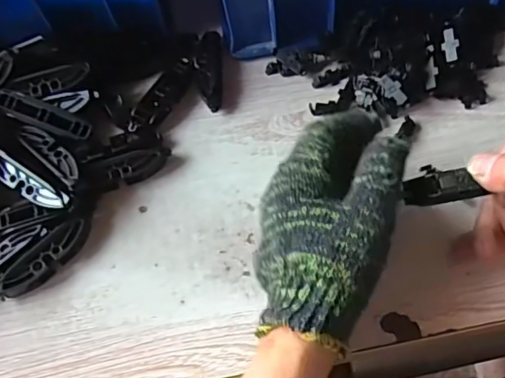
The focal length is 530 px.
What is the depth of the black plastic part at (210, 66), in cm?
45.2
